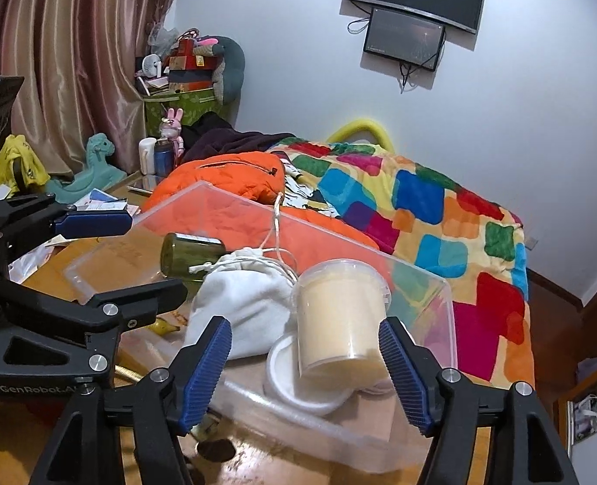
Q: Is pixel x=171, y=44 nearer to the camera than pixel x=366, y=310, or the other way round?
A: That's pixel x=366, y=310.
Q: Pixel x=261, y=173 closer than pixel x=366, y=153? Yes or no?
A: yes
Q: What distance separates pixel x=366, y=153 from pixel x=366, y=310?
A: Estimated: 77.5 centimetres.
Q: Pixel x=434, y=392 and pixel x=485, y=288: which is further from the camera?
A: Pixel x=485, y=288 is further.
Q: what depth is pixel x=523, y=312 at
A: It's 41.2 centimetres away.
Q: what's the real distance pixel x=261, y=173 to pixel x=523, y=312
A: Best guess: 59.6 centimetres.
